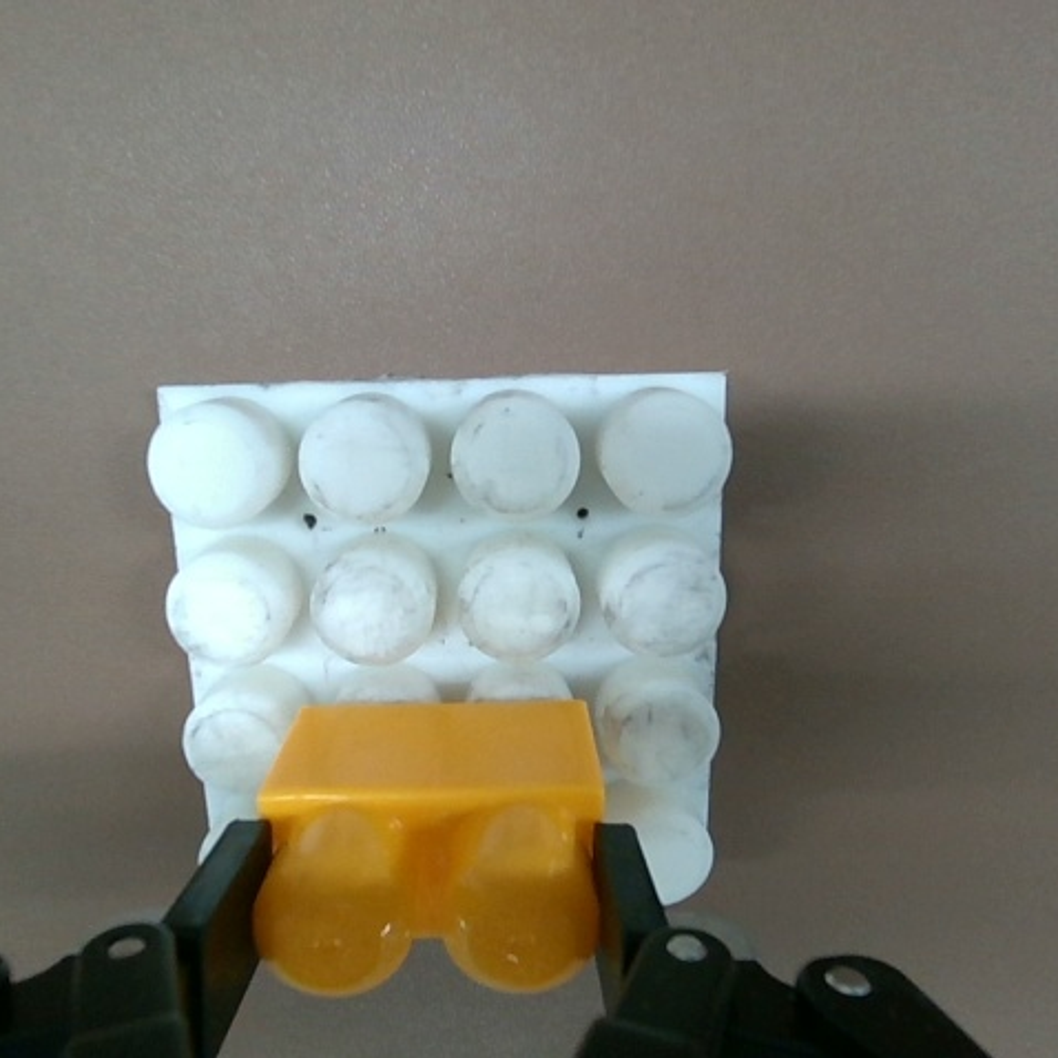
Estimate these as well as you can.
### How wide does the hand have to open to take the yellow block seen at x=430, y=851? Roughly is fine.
Maybe 5 cm.

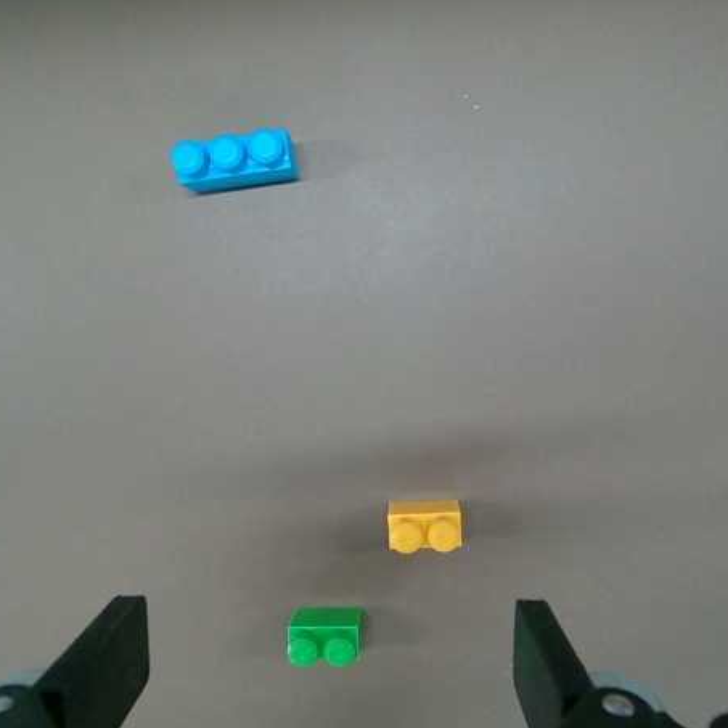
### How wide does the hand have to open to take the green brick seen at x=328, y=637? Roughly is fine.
Maybe 6 cm.

